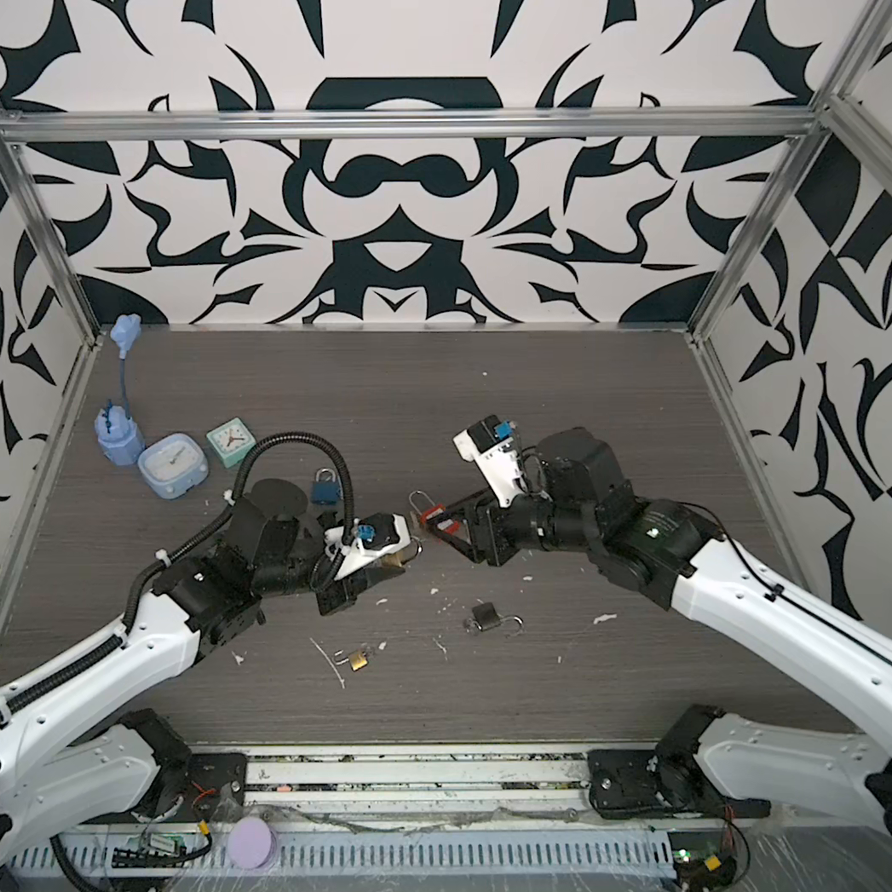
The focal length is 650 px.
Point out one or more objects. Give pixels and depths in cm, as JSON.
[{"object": "white cable duct", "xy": [36, 855], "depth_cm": 71.2}, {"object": "blue flower toy", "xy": [120, 441], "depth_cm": 99.9}, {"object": "purple round lid", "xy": [249, 837], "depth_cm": 64.5}, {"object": "black padlock", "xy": [486, 616], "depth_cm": 88.5}]
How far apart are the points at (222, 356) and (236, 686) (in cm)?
61.0
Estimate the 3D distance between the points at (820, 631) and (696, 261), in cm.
86.7
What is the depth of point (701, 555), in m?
0.532
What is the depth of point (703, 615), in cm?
52.8
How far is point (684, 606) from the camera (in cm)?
53.5
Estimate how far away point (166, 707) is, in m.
0.817
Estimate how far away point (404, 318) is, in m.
1.270
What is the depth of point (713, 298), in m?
1.210
